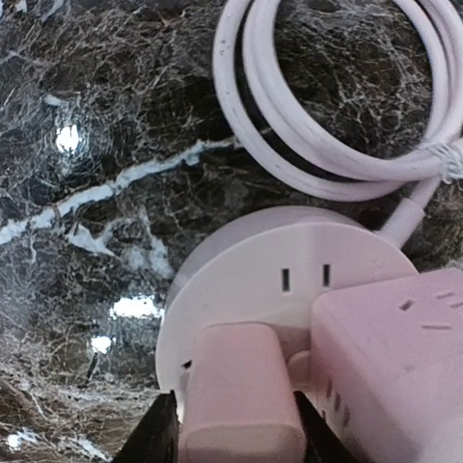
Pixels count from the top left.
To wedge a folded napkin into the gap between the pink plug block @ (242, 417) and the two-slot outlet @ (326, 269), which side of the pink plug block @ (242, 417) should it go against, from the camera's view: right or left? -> right
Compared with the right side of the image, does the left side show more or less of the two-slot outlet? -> less
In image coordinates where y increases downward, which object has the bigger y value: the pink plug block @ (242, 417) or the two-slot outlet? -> the pink plug block
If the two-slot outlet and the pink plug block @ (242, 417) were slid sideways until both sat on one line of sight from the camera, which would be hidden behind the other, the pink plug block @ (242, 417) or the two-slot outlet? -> the two-slot outlet
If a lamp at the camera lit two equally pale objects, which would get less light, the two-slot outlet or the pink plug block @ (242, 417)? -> the two-slot outlet
